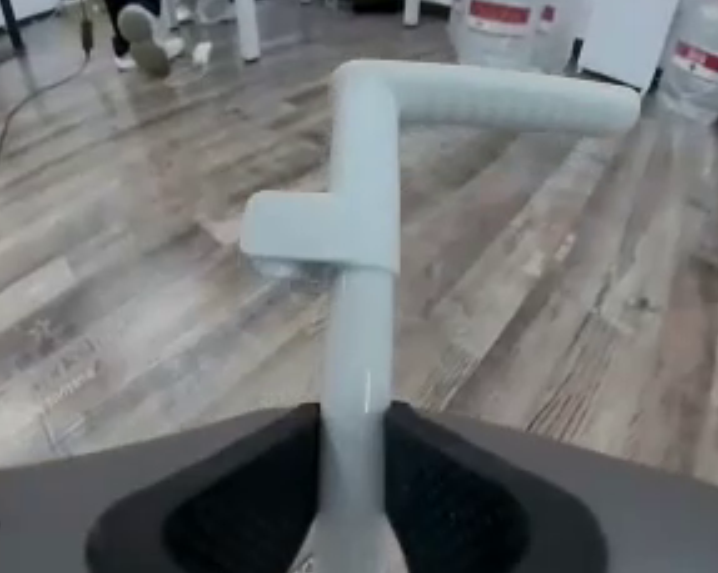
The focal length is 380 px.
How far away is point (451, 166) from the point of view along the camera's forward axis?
0.72 m

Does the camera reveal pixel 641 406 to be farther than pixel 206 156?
No

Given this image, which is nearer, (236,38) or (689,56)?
(689,56)

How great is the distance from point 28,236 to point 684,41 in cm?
194.9

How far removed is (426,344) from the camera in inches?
18.33

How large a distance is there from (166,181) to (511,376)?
2.239 feet

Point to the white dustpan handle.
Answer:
[361, 248]

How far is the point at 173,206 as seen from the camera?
62.5 centimetres

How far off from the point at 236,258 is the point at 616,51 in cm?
150.2

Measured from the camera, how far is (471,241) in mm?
580

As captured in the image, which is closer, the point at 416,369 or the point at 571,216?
the point at 416,369

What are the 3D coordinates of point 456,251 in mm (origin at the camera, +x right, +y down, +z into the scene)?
(150, -52, 567)

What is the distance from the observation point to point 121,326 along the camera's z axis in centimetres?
46.6

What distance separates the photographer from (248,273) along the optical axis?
1.739ft

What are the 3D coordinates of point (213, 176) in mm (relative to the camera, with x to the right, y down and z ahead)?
(-283, -207, 683)

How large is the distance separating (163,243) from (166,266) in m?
0.05

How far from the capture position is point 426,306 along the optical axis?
0.50 metres

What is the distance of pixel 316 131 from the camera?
80.1 cm
